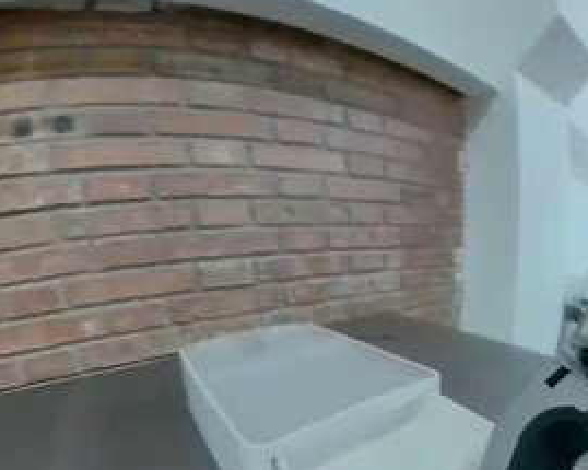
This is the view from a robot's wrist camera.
Who's closer to the camera, point column 239, row 241 or point column 241, row 444?
(a) point column 241, row 444
(b) point column 239, row 241
Answer:
(a)
Find out if point column 77, row 416 is farther than 61 cm from the camera
(a) Yes
(b) No
Answer:
(b)
How far away from the viewer does point column 158, row 99 sit?
(a) 121.9 cm
(b) 34.8 cm
(c) 65.1 cm
Answer:
(c)
Give me the difference in range between point column 560, row 103 and point column 173, row 331, the first being farther.
(a) 67.9 cm
(b) 23.2 cm
(c) 39.7 cm
(d) 116.1 cm
Answer:
(c)
